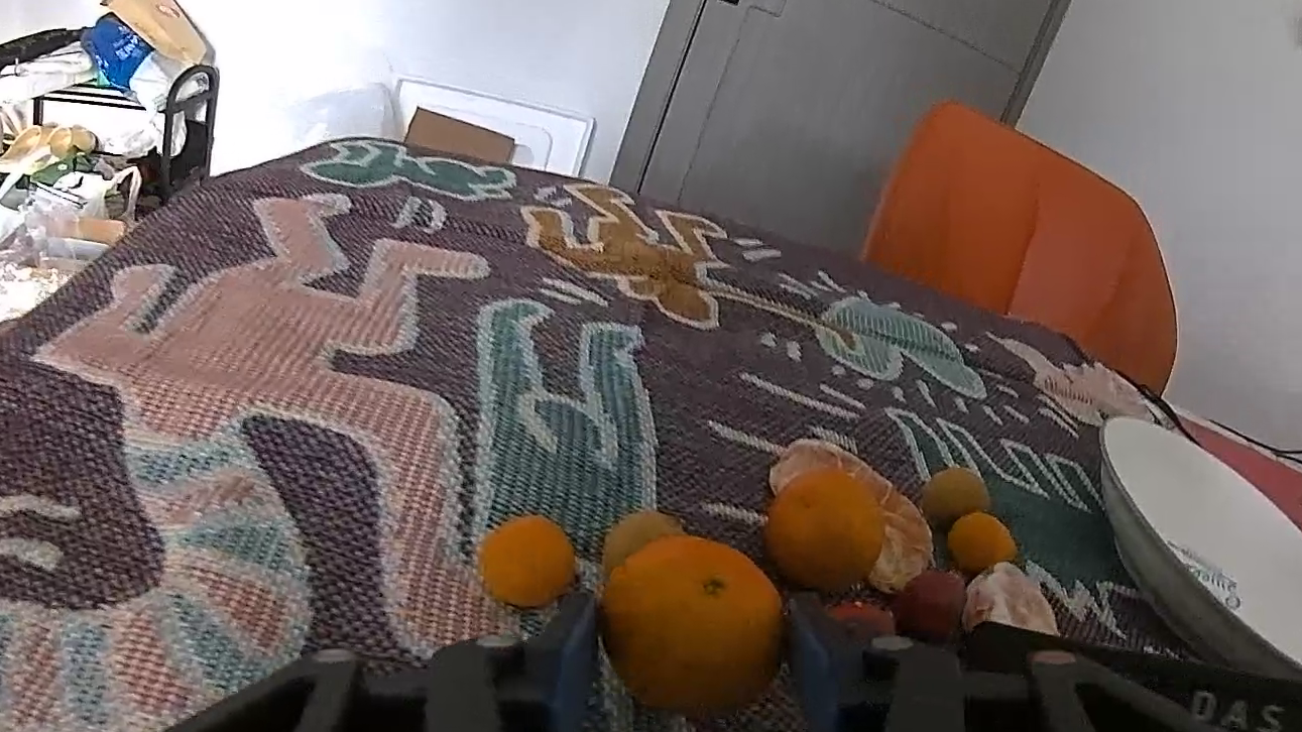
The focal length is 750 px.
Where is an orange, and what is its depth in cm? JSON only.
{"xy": [691, 624], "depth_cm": 13.2}
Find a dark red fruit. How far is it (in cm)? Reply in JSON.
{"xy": [930, 603], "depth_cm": 22.7}
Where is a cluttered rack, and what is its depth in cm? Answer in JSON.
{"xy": [89, 110], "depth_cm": 116.9}
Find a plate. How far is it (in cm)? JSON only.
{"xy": [1243, 556], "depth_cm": 36.3}
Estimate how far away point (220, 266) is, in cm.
26.9
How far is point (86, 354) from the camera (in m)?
0.193
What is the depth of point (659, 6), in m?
1.459
